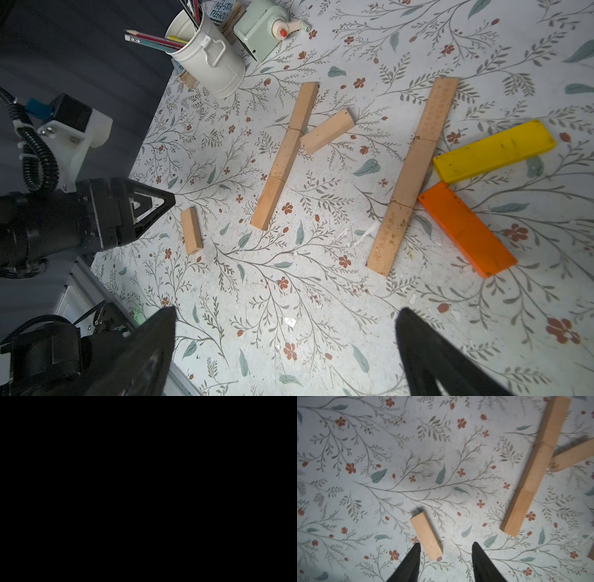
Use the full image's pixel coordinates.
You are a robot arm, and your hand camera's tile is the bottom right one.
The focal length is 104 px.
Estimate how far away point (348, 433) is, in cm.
17.9
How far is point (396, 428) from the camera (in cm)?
17.9
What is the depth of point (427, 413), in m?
0.178
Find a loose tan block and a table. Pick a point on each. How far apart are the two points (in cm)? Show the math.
Loose tan block: pixel (426, 535), depth ≈ 17.0 cm
Table: pixel (361, 492), depth ≈ 18.2 cm
Gap across the image ≈ 13.3 cm
Depth gap = 18.2 − 17.0 = 1.2 cm
Distance = √(gap across the image² + depth gap²) = √(13.3² + 1.2²) = 13.4 cm
